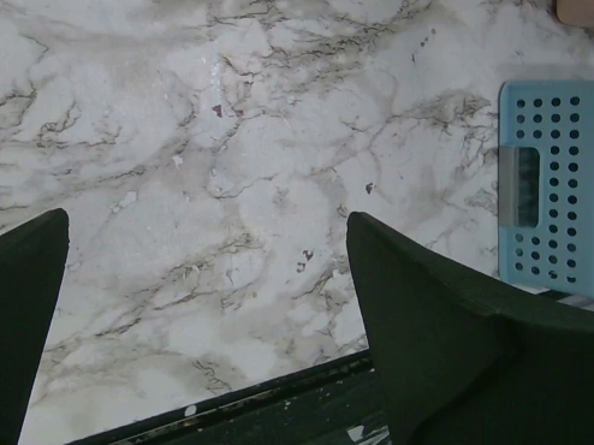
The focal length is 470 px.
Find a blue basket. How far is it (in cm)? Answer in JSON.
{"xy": [553, 126], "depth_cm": 42.9}
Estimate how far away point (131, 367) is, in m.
0.32
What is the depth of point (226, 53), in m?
0.34
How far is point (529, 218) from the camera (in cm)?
45.0
